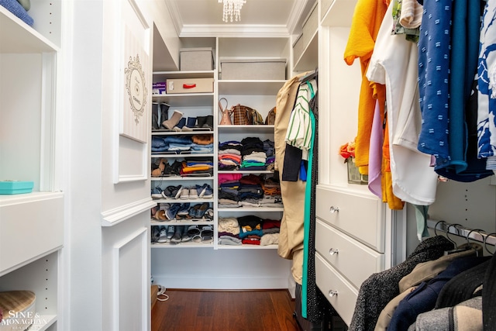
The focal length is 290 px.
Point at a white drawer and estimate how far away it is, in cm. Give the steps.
Location: (335, 289)
Endpoints: (315, 253), (352, 316)
Apparent span = √((352 - 315)² + (316 - 253)²) = 73 px
Actual span ≈ 40.2 cm
Depth = focal length × actual span / apparent span = 290 × 40.2 / 73 = 159.7 cm
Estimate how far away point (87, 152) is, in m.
1.334
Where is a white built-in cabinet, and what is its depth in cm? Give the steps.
Location: (213, 253)
Endpoints: (213, 288), (232, 37)
Apparent span = √((232 - 213)² + (288 - 37)²) = 252 px
Actual span ≈ 254.8 cm
Depth = focal length × actual span / apparent span = 290 × 254.8 / 252 = 293.2 cm
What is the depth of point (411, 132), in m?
1.046
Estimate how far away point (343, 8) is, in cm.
179.2
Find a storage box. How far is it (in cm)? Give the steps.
Location: (253, 68)
Endpoints: (220, 67), (285, 69)
Apparent span = √((285 - 220)² + (69 - 67)²) = 65 px
Actual span ≈ 61.4 cm
Depth = focal length × actual span / apparent span = 290 × 61.4 / 65 = 273.9 cm
